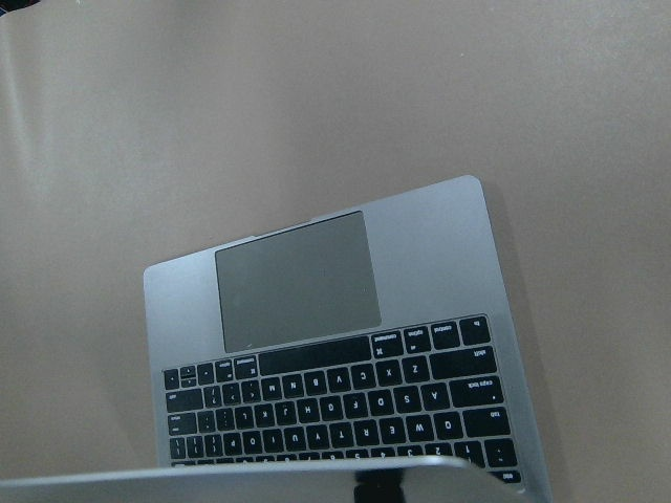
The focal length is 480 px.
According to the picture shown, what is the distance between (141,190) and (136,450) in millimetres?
238

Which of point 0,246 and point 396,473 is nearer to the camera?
point 396,473

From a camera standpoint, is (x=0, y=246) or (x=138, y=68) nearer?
(x=138, y=68)

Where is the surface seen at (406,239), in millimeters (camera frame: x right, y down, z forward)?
(48, -7, 336)

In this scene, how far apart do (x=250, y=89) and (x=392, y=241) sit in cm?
19.4

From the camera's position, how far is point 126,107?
1.597 feet

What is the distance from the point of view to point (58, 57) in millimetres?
546

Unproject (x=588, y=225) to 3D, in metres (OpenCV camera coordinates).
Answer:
(0.154, -0.015, 0.296)

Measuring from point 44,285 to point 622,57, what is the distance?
55.2 cm

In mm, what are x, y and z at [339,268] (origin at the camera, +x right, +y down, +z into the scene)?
(2, 14, 355)

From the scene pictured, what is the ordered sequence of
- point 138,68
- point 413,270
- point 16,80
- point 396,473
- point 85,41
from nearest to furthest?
1. point 396,473
2. point 413,270
3. point 138,68
4. point 85,41
5. point 16,80

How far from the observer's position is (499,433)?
0.296 meters

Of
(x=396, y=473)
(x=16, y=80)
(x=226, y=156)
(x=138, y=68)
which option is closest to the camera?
(x=396, y=473)

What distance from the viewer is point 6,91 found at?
0.582 m

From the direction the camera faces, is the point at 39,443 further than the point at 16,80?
No

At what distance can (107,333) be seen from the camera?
18.20 inches

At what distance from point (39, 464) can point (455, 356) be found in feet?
1.437

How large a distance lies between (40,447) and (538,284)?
49.5cm

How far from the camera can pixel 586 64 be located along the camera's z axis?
1.008ft

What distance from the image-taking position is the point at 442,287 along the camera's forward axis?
32.1 cm

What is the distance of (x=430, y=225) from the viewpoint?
33.0cm

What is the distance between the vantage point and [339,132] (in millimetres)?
379

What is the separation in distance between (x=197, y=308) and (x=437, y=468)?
0.300 metres
